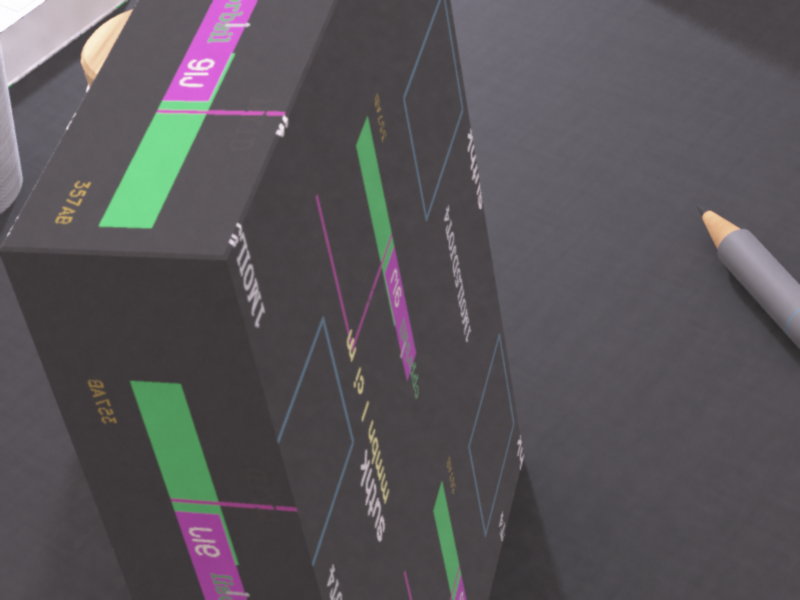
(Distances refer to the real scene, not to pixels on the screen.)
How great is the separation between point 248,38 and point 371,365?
0.340 feet

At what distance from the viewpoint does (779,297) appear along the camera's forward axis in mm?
776

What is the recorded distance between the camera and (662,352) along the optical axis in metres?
0.785

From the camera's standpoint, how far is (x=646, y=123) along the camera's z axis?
2.940 ft

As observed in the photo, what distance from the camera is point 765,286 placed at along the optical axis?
78.3 cm

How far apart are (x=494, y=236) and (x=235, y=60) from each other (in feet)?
1.236

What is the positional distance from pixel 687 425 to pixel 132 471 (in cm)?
31.7

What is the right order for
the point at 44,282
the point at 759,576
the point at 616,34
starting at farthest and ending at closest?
1. the point at 616,34
2. the point at 759,576
3. the point at 44,282

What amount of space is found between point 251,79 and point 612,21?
507mm

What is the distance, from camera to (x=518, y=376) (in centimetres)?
78.8

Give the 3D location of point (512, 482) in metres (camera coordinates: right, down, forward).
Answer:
(0.042, 0.069, 0.736)

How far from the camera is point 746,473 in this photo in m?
0.731

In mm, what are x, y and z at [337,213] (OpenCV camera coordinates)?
(-16, -23, 509)

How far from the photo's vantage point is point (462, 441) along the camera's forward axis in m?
0.655

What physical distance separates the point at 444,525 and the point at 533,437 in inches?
5.22

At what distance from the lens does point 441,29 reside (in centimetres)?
60.4

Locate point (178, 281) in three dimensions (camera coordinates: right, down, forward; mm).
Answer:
(-50, -4, 440)

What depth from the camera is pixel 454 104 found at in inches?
24.59

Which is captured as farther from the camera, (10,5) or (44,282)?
(10,5)

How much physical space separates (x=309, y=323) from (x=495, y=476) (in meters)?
0.231

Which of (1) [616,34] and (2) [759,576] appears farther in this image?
(1) [616,34]

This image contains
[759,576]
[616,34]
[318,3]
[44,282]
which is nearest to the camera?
[44,282]
